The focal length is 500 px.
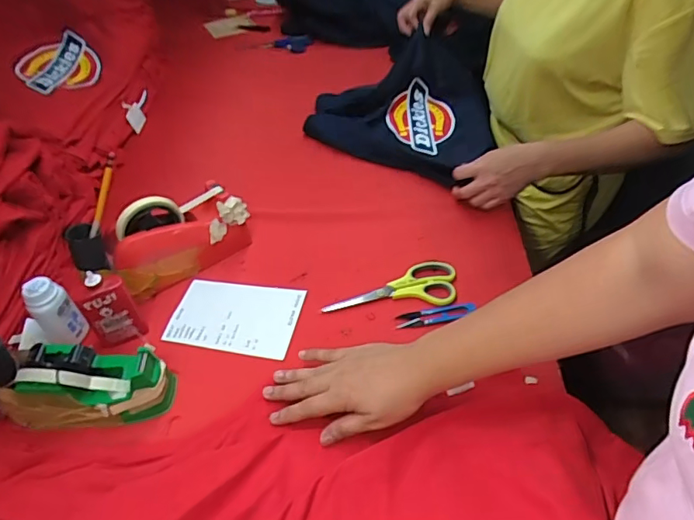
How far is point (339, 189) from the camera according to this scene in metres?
0.822

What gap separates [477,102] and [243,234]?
1.798 feet

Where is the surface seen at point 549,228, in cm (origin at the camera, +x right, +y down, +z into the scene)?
(40.4, -6.3, 100.2)

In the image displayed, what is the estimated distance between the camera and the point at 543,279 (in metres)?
0.453

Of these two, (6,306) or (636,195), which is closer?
(6,306)

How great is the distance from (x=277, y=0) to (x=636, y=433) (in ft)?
4.880

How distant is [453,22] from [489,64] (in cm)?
17.5

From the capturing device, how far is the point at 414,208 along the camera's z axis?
0.793 meters

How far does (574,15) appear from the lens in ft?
2.477

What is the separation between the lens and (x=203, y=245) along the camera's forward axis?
2.317ft

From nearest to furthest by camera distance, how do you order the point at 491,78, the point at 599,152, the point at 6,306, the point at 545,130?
the point at 6,306 < the point at 599,152 < the point at 545,130 < the point at 491,78

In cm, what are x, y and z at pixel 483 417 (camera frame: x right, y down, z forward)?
(14.4, 16.7, 53.0)

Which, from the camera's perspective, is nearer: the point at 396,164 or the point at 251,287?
the point at 251,287

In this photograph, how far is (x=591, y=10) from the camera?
737 mm

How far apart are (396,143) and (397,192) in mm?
136

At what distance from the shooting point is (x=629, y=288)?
39.9 cm

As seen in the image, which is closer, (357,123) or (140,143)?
(357,123)

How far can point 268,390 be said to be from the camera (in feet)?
1.887

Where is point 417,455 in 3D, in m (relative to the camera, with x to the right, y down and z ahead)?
(0.072, 0.200, 0.513)

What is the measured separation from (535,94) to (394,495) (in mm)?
657

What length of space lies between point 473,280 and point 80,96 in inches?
28.87

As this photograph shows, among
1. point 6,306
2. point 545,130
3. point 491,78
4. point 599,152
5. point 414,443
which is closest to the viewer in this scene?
point 414,443

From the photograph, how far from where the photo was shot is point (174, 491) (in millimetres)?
492
